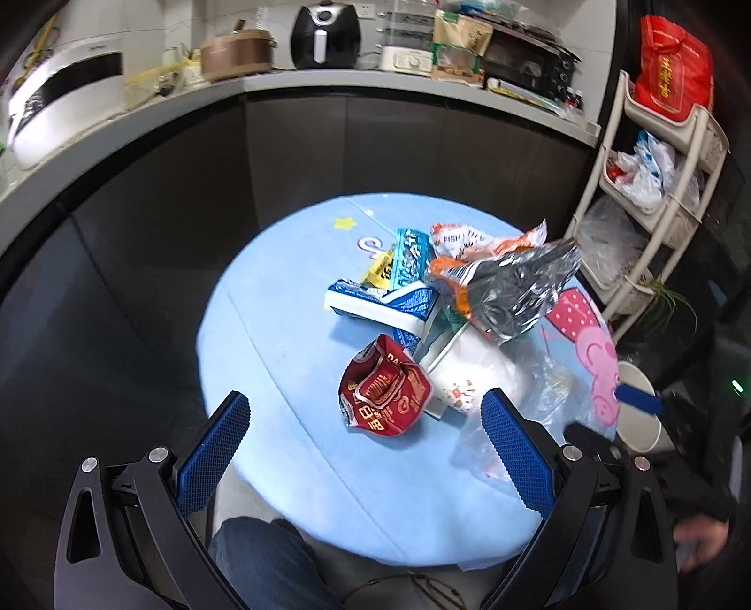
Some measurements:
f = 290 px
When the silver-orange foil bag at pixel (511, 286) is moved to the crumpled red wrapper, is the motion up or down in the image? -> down
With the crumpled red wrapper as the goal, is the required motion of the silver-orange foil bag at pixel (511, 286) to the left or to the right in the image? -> left
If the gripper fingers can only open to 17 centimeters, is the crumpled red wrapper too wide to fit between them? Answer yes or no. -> No.
